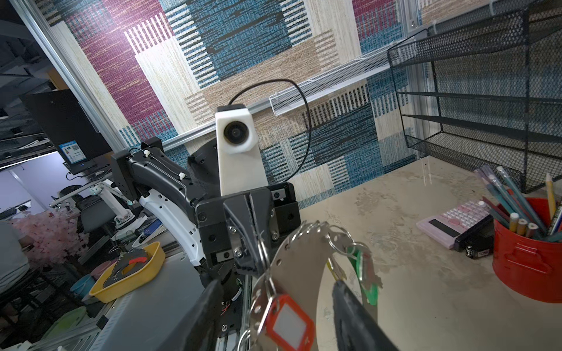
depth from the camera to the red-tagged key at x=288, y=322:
9.0 centimetres.
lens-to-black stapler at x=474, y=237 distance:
38.9 centimetres.
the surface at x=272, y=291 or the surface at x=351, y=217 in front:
The surface at x=272, y=291.
